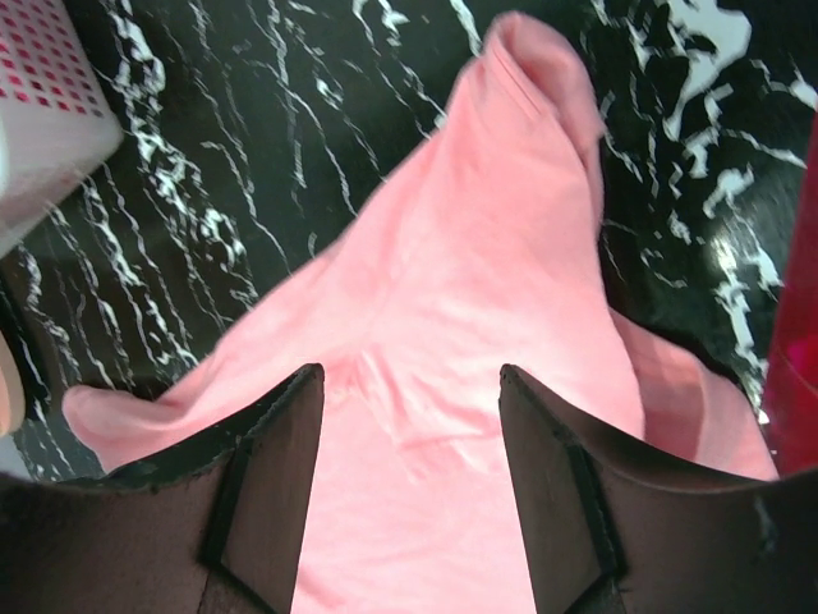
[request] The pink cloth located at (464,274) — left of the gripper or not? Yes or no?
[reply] No.
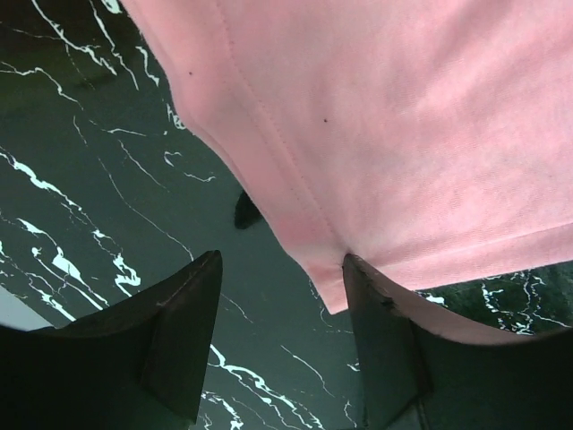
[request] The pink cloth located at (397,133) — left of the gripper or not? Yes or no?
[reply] No.
